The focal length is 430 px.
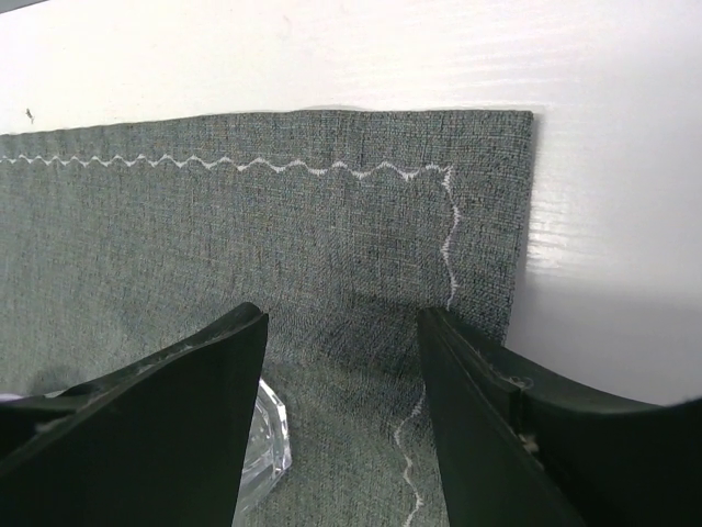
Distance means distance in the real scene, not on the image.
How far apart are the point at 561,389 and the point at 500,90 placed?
0.098m

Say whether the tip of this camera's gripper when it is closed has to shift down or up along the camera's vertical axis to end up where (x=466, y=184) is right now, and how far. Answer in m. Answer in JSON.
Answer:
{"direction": "up", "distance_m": 0.044}

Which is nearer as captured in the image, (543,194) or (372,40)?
(543,194)

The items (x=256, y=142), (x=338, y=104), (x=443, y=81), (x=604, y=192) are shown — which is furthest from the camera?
(x=256, y=142)

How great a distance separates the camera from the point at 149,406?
67 mm

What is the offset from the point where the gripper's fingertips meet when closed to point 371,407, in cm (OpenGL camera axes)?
(1.1, -3.8, -1.6)

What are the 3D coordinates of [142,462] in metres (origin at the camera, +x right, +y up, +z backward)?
(-0.030, -0.030, -0.063)

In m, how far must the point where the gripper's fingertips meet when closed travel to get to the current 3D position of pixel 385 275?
0.024

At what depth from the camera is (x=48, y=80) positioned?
0.895 ft

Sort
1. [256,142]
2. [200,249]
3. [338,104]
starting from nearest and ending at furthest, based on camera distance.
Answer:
[338,104]
[256,142]
[200,249]

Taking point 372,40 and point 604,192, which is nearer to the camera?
point 604,192

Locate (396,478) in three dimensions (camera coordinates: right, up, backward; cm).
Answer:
(1.8, -8.2, -16.2)

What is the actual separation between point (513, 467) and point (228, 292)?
156 millimetres

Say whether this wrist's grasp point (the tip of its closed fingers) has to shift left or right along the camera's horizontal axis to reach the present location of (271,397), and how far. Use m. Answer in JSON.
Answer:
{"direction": "left", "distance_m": 0.031}

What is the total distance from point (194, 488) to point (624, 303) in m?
0.120

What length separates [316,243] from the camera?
17.4cm

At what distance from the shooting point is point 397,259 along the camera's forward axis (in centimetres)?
15.7

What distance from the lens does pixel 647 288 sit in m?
0.119

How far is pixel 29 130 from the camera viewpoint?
289mm

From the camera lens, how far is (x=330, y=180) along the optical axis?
0.169 metres

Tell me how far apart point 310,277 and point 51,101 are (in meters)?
0.227

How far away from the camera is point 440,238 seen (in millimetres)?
148

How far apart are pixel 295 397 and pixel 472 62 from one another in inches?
5.68

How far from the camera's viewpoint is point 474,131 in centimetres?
14.0

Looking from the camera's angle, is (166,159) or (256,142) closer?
(256,142)

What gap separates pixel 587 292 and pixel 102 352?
25.8 cm

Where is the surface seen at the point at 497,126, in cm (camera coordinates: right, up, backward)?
(4.7, 4.2, -13.6)
